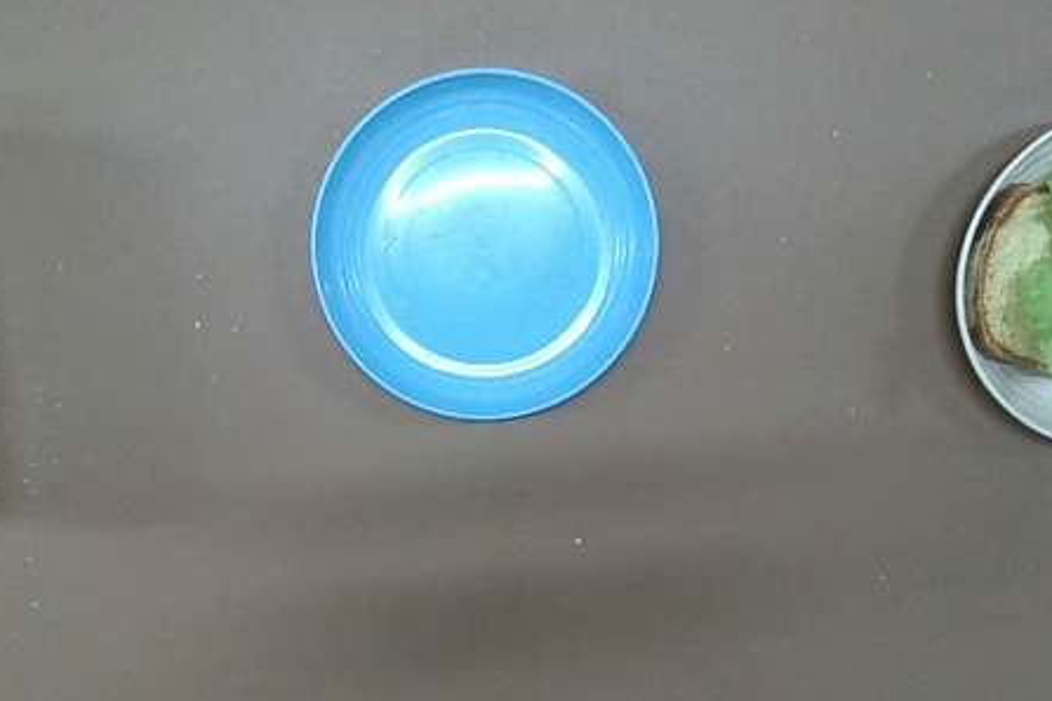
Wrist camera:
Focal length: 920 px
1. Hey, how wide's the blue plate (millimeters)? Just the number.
199
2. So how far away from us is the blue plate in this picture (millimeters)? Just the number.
537
